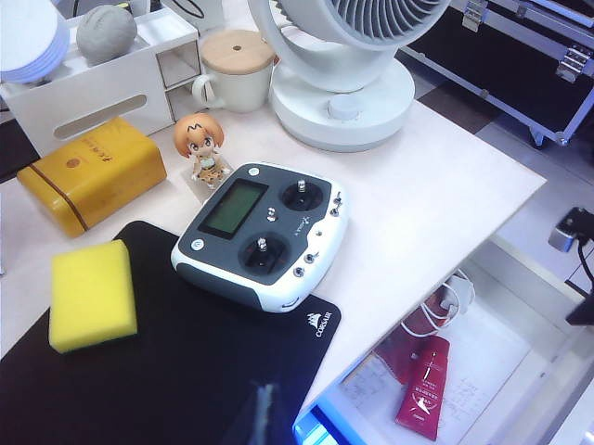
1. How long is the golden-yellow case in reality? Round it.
~5 in
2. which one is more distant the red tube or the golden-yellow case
the red tube
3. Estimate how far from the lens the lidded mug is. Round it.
~22 in
